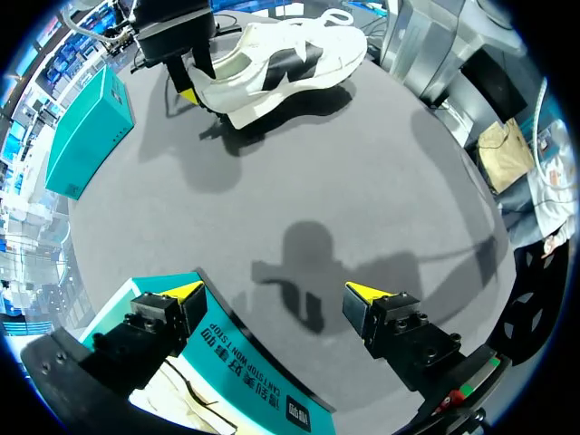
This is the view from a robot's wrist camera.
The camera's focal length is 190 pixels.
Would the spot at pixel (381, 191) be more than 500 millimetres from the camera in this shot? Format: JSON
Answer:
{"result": false}
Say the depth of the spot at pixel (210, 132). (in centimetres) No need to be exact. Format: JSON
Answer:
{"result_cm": 32}
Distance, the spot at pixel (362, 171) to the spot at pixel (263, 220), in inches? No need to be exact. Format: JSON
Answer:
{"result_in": 7}
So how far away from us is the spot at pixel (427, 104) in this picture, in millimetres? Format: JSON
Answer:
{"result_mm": 574}
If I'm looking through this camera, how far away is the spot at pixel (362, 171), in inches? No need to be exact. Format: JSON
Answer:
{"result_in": 11}
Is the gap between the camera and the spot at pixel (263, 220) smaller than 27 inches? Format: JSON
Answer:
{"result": true}
